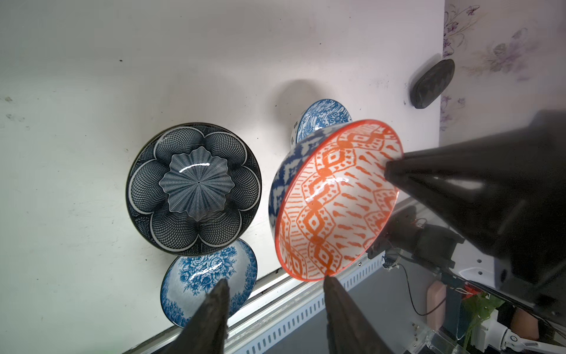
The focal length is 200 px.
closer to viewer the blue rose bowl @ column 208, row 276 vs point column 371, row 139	point column 371, row 139
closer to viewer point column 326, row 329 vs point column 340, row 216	point column 340, row 216
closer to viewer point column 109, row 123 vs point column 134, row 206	point column 134, row 206
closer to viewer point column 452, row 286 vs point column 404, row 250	point column 452, row 286
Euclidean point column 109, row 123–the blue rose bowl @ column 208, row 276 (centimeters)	23
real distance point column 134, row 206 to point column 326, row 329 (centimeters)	49
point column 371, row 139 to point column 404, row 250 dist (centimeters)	45
